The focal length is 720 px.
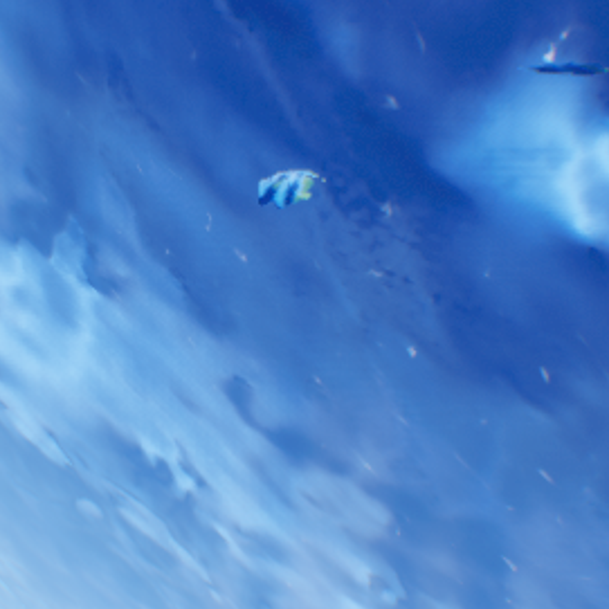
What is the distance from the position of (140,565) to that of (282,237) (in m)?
16.0

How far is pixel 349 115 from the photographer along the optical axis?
312 inches

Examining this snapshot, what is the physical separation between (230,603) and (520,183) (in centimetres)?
1619

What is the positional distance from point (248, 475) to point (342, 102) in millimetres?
8864

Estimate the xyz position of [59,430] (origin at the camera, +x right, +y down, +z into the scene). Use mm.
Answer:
(-6422, 3271, 17930)

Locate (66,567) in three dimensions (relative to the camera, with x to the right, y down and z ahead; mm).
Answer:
(-9300, 10160, 26845)

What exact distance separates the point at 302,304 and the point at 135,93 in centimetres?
370

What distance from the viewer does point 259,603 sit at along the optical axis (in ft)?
62.3

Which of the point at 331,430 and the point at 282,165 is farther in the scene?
the point at 331,430

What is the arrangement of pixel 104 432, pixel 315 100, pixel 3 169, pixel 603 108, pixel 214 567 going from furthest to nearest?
pixel 214 567
pixel 104 432
pixel 3 169
pixel 315 100
pixel 603 108

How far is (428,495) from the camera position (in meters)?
12.1

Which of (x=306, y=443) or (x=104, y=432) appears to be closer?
(x=306, y=443)

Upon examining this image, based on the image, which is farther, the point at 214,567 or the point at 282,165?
the point at 214,567

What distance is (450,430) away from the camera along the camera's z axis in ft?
35.3

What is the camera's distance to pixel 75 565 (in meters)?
25.9

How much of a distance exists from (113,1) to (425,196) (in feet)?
14.1

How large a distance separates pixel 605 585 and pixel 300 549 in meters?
6.14

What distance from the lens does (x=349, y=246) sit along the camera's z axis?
30.2ft

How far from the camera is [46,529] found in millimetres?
24776

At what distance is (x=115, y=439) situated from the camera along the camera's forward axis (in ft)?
54.4

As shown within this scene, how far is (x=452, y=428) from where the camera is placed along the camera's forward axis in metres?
10.7

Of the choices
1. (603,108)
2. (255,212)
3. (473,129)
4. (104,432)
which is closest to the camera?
(603,108)

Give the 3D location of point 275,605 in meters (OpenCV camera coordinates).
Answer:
(-0.89, 7.55, 18.52)
